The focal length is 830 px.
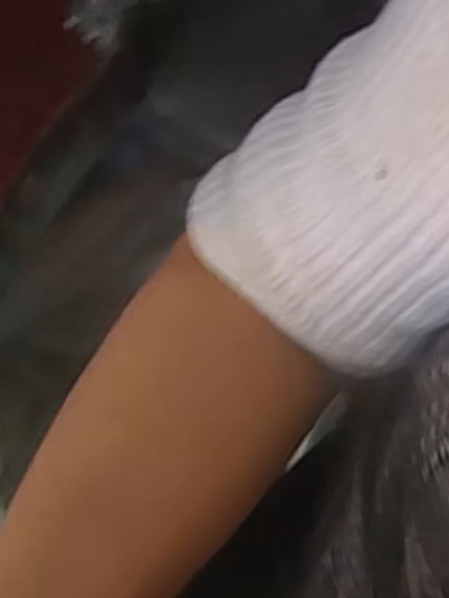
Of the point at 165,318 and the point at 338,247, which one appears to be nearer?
the point at 338,247

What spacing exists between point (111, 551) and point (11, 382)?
1.609 ft

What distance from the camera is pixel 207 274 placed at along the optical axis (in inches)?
12.42

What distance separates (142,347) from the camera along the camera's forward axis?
1.001 ft

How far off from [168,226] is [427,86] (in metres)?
0.508

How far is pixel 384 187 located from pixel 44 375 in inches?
21.13

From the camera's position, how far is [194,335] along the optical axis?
302 millimetres

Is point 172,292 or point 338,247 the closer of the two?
point 338,247

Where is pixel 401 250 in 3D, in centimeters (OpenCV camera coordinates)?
(5.4, -1.5, 25.2)

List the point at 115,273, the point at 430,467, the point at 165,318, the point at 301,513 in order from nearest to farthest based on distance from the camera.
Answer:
the point at 430,467 < the point at 165,318 < the point at 301,513 < the point at 115,273

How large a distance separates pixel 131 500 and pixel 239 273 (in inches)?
3.54

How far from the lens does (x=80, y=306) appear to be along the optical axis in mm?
704

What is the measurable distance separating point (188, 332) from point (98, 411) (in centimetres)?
4.2

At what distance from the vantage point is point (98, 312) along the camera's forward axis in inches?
28.14

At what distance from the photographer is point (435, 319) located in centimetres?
27.8

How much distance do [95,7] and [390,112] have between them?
0.363 m

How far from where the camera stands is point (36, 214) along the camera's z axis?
20.56 inches

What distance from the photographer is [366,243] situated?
0.847 feet

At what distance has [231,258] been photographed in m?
0.308

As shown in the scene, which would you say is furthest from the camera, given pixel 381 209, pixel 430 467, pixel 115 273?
pixel 115 273

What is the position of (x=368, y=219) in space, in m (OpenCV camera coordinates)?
(0.044, -0.024, 0.254)

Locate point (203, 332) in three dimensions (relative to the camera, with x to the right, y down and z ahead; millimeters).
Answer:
(-7, 12, 303)

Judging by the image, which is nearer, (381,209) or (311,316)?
(381,209)
